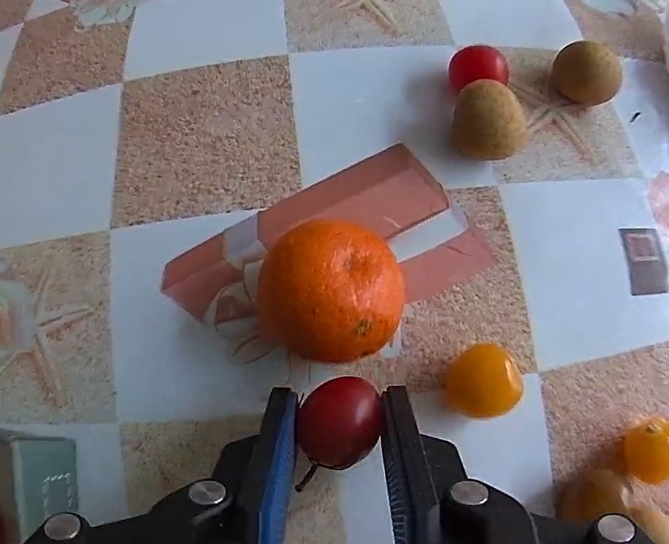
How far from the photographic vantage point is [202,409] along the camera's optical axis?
0.135 metres

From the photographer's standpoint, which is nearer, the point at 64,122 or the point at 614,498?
the point at 614,498

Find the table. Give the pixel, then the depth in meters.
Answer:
(196, 136), 0.160 meters

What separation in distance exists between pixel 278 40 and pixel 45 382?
151 millimetres

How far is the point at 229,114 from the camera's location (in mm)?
162

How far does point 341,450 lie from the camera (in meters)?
0.106

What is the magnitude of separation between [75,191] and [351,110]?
0.103m

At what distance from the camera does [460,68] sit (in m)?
0.153

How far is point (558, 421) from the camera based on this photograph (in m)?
0.134

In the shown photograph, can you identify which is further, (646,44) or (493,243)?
(646,44)

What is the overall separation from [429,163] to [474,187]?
1.7cm

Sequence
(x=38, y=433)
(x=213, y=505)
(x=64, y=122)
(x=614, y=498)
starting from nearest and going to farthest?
(x=213, y=505) < (x=614, y=498) < (x=38, y=433) < (x=64, y=122)

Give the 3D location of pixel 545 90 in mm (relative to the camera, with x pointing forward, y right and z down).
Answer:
(167, 83, -72)

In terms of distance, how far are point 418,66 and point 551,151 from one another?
0.059 meters

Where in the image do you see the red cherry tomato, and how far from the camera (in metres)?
(340, 432), 0.106 metres

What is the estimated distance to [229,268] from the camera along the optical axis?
0.146 m

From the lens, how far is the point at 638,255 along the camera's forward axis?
5.88 inches

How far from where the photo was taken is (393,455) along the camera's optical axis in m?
0.090

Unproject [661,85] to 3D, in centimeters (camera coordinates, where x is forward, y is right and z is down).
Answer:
(17.2, 15.1, -8.6)
